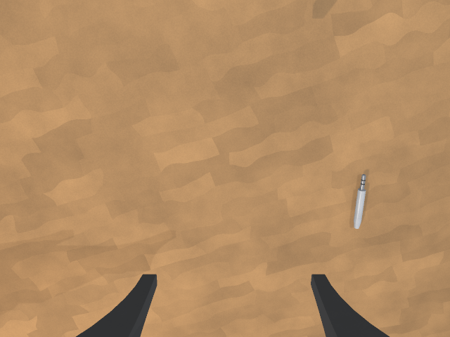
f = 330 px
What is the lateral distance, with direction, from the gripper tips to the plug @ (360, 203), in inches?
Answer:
The side-to-side move that centers the gripper on the plug @ (360, 203) is 4.2 in right.
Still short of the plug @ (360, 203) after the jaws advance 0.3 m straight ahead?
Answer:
Nope.
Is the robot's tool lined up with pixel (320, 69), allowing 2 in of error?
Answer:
Nope.
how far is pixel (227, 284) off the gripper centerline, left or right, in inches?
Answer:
The left/right gap between the gripper fingers and pixel (227, 284) measures 0.4 in left.
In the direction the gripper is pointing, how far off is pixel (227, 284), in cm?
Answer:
Along the tool axis, pixel (227, 284) sits beyond the tool tip by 12.9 cm.
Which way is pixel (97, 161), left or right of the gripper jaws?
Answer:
In the photo, pixel (97, 161) is found to the left of the gripper.
